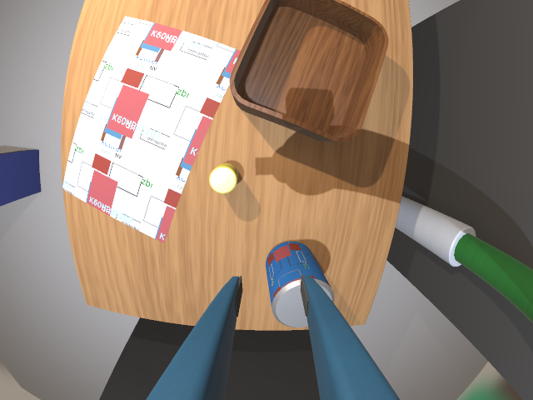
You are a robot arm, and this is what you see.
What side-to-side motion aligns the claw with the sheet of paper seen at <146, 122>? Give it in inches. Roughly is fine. It comes to 7 inches left.
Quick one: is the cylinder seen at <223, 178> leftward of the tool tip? Yes
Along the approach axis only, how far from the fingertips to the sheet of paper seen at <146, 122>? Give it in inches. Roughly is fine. That'd be 9 inches.
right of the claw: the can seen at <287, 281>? Yes
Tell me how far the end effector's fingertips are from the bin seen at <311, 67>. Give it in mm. 294 millimetres, roughly.
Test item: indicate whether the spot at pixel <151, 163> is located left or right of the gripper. left
